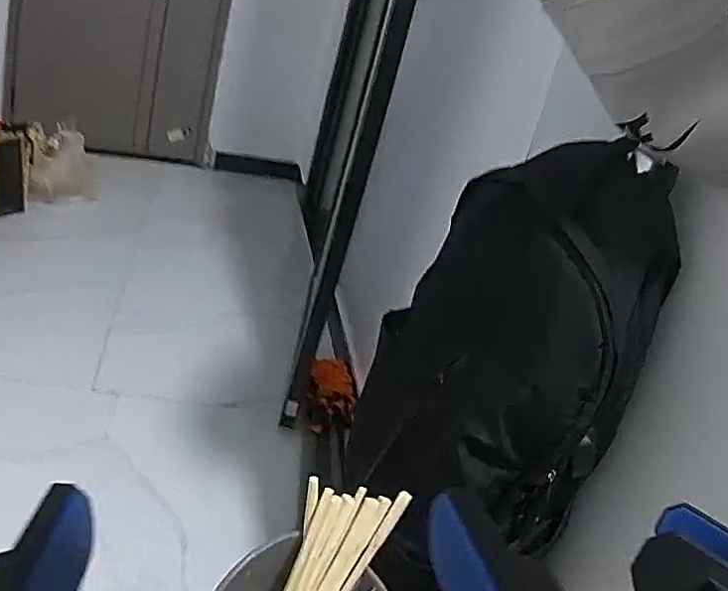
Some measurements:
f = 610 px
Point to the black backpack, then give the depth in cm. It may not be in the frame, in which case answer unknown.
<528, 315>, 44.1 cm
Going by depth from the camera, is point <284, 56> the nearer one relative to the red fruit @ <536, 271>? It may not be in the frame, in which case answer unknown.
unknown
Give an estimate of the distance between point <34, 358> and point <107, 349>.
~16.5 cm
